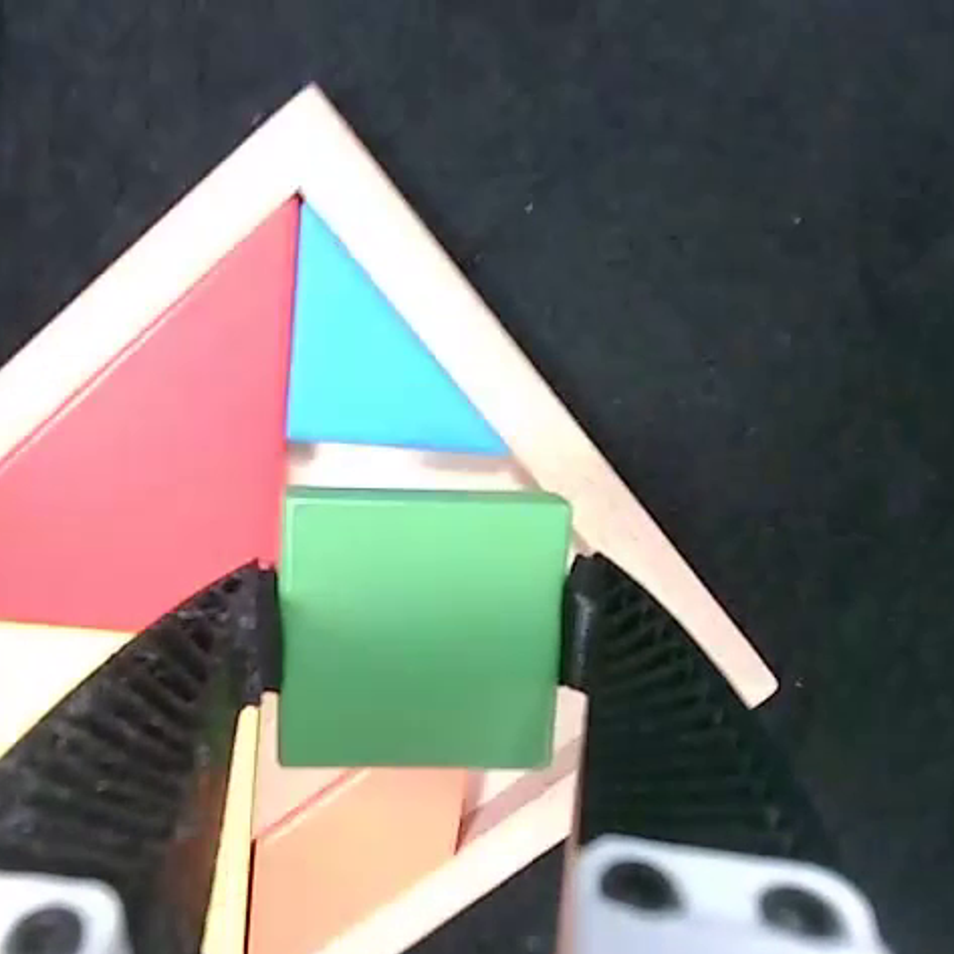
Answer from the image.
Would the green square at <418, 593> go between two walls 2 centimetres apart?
no

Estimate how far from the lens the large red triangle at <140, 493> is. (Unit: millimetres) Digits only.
148

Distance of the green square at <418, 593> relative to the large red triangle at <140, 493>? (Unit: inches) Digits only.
2

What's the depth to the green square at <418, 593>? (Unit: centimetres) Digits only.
12

